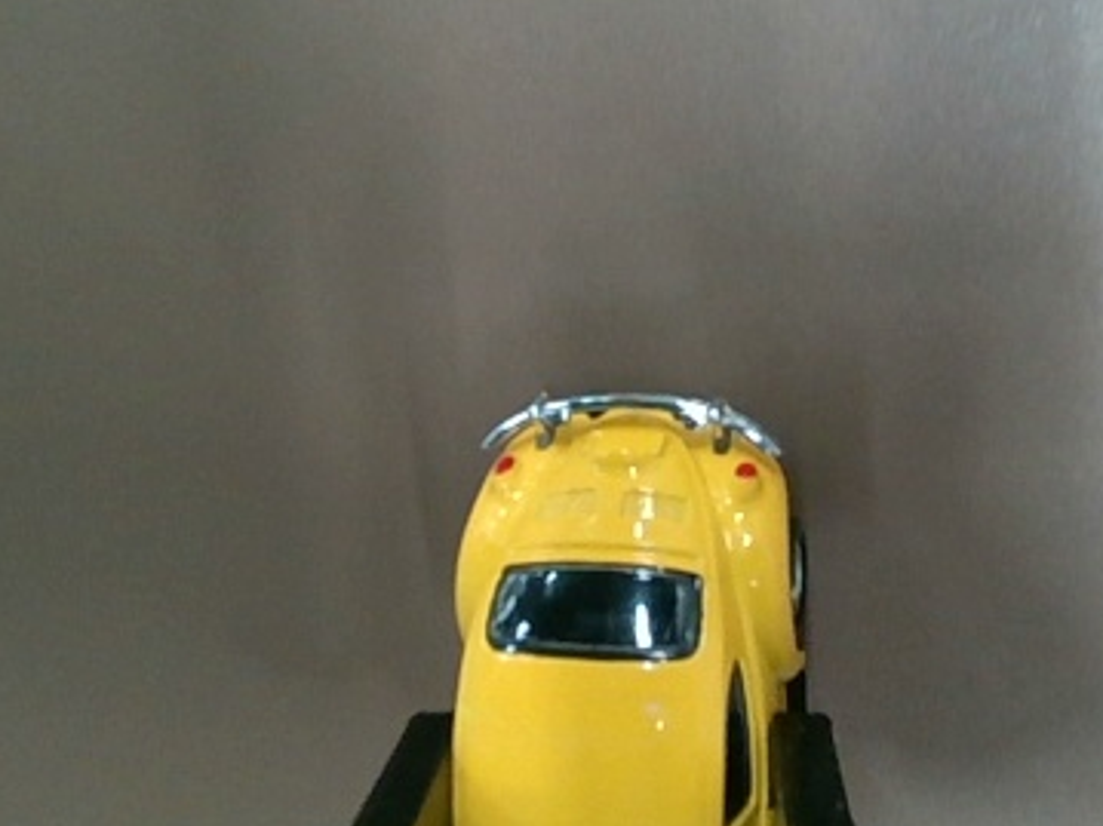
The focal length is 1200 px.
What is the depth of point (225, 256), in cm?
18.0
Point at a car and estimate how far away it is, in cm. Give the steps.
Location: (609, 637)
Opposite edges: (456, 720), (769, 726)
Size in pixels = sqrt((769 - 456)**2 + (726 - 720)**2) = 313 px
Real size ~ 3.7 cm
Depth = focal length * real size / size in pixels = 1200 * 3.7 / 313 = 14.2 cm
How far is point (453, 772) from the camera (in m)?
0.141
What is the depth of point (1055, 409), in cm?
15.9
